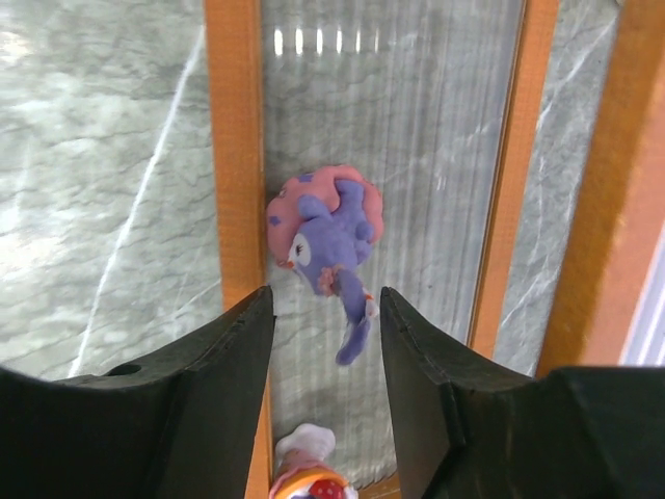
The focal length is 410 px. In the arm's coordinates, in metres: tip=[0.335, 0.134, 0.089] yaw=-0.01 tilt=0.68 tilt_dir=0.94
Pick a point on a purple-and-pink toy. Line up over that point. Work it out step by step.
Purple-and-pink toy: at (326, 212)
Where the gripper would land: (304, 275)
Offset right in the image ≈ 0.016 m
Offset up in the image ≈ 0.021 m
Image right, in the arm's axes = (cos(yaw), sin(yaw)) = (cos(-0.01), sin(-0.01)) = (1.000, -0.010)
Image up, in the arm's axes = (-sin(yaw), cos(yaw)) = (0.010, 1.000)
Move = offset right × image right + offset up × image up = 0.016 × (1.000, -0.010) + 0.021 × (0.010, 1.000) = (0.016, 0.021) m
Goal = tip + move = (0.335, 0.134) + (0.016, 0.021) = (0.351, 0.155) m
Distance to move = √(0.016² + 0.021²) = 0.026 m
Lined up before moving (within 0.02 m)? 0.026 ≥ 0.02, so no
